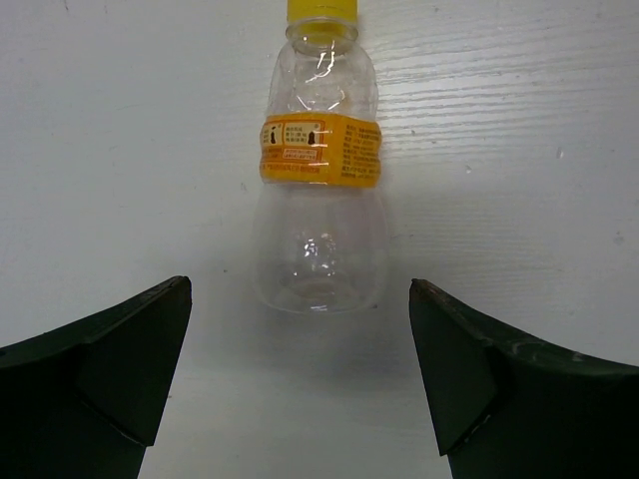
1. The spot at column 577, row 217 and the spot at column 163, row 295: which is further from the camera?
The spot at column 577, row 217
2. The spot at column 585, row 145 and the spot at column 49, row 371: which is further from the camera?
The spot at column 585, row 145
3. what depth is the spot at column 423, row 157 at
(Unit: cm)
21 cm
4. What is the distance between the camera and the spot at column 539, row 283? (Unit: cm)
21 cm
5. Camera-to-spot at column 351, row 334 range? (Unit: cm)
23 cm
